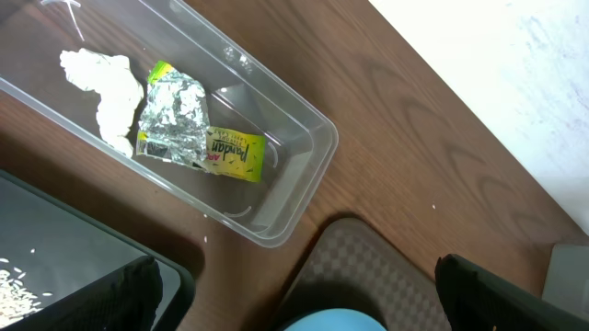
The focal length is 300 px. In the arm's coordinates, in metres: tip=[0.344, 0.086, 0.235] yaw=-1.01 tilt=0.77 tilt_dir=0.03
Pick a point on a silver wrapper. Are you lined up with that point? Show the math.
Silver wrapper: pixel (175, 124)
Going straight down, the gripper lands at: (192, 237)
Gap right in the image ≈ -0.028 m
Gap up in the image ≈ 0.112 m
Image right, in the arm's axes = (cos(yaw), sin(yaw)) = (cos(-1.01), sin(-1.01)) = (0.532, -0.847)
Image up, in the arm's axes = (-sin(yaw), cos(yaw)) = (0.847, 0.532)
Move = gap right × image right + gap up × image up = -0.028 × (0.532, -0.847) + 0.112 × (0.847, 0.532) = (0.080, 0.083) m
New position = tip + move = (0.344, 0.086) + (0.080, 0.083) = (0.424, 0.169) m
Distance to move = √(0.080² + 0.083²) = 0.115 m
Lined up (within 0.02 m)? 0.115 ≥ 0.02, so no
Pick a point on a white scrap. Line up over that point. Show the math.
White scrap: pixel (97, 72)
Going straight down, the gripper lands at: (192, 237)
Gap right in the image ≈ -0.098 m
Gap up in the image ≈ 0.150 m
Image right, in the arm's axes = (cos(yaw), sin(yaw)) = (cos(-1.01), sin(-1.01)) = (0.532, -0.847)
Image up, in the arm's axes = (-sin(yaw), cos(yaw)) = (0.847, 0.532)
Move = gap right × image right + gap up × image up = -0.098 × (0.532, -0.847) + 0.150 × (0.847, 0.532) = (0.075, 0.163) m
New position = tip + move = (0.344, 0.086) + (0.075, 0.163) = (0.419, 0.249) m
Distance to move = √(0.075² + 0.163²) = 0.179 m
Lined up before the move (within 0.02 m)? 0.179 ≥ 0.02, so no
